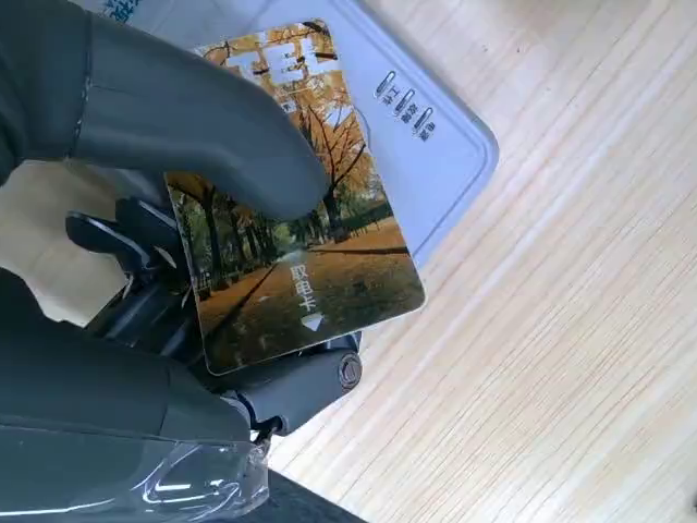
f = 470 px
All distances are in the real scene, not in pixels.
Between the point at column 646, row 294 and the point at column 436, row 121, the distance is 131 millimetres.
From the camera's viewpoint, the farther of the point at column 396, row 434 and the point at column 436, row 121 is the point at column 396, row 434.
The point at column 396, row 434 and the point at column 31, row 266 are 156 millimetres apart.
